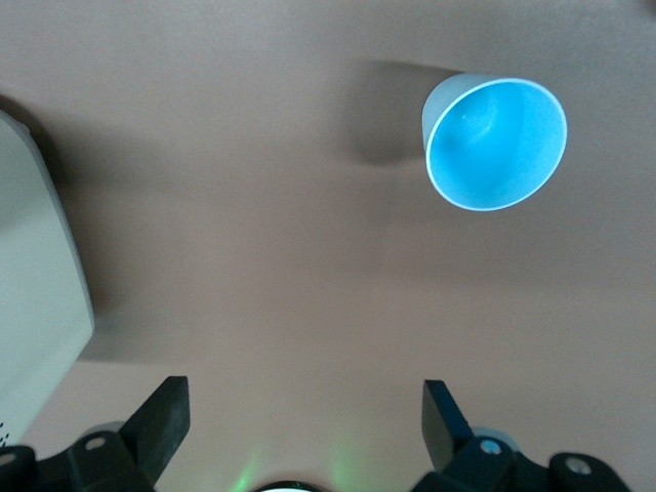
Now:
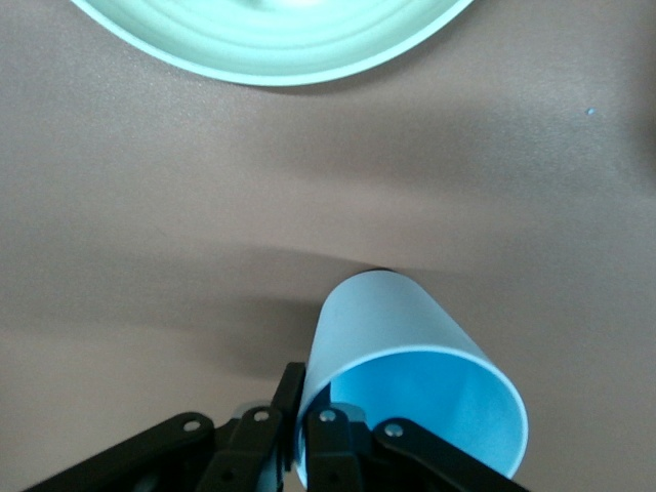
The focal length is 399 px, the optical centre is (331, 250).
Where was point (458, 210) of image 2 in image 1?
[496, 38]
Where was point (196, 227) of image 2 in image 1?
[314, 62]
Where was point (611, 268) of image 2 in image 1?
[603, 77]
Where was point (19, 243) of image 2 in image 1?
[194, 82]
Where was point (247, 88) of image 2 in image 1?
out of view
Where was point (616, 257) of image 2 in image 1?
[607, 68]
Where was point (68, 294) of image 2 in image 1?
[225, 120]
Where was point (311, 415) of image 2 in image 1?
on the gripper
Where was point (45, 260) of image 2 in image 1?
[211, 95]
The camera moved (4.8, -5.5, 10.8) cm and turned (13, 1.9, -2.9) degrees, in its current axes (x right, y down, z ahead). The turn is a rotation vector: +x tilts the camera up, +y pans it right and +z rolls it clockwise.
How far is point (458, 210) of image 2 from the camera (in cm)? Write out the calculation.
Match in image 1: (496, 38)
Lens distortion: small
Without the rotation = (496, 38) rotated by (-13, -1.9, 2.9) degrees = (475, 152)
Disparity in y = 152 - 210 = -58 px
Pixels from centre = 152 - 250 = -98 px
Depth = (focal length · move down - pixels from centre · move ahead) / disparity = (399 · (-5.5) - (-98) · 10.8) / (-58) = (-2194.5 - (-1058.4)) / (-58) = -1136.1 / (-58) = 19.6 cm
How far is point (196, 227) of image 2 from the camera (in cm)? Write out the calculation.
Match in image 1: (314, 62)
Lens distortion: small
Without the rotation = (314, 62) rotated by (-13, -1.9, 2.9) degrees = (309, 162)
Disparity in x = 309 - 196 = 113 px
Pixels from centre = 309 - 331 = -22 px
Depth = (focal length · move right - pixels from centre · move ahead) / disparity = (399 · 4.8 - (-22) · 10.8) / 113 = (1915.2 - (-237.6)) / 113 = 2152.8 / 113 = 19.1 cm
